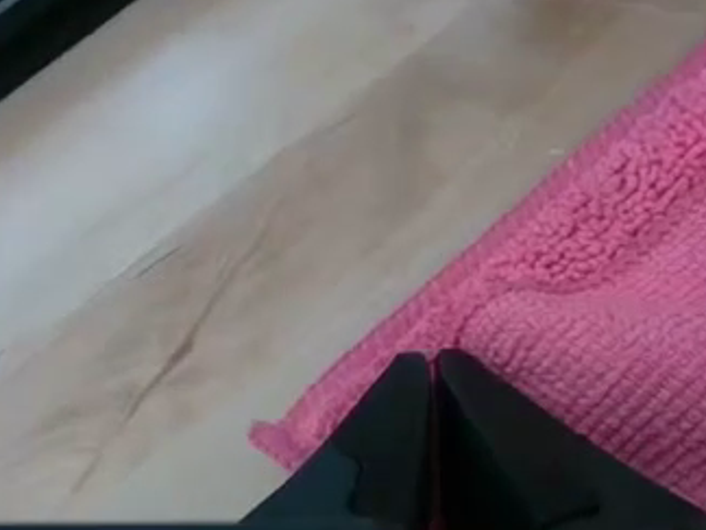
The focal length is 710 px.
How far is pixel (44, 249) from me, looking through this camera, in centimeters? 16.4cm
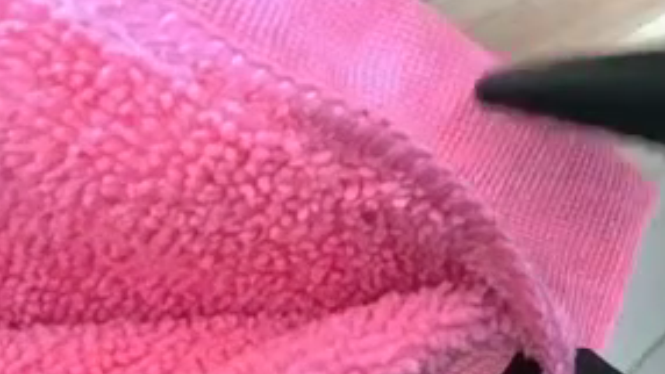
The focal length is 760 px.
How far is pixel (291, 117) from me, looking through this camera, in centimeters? 12.6cm
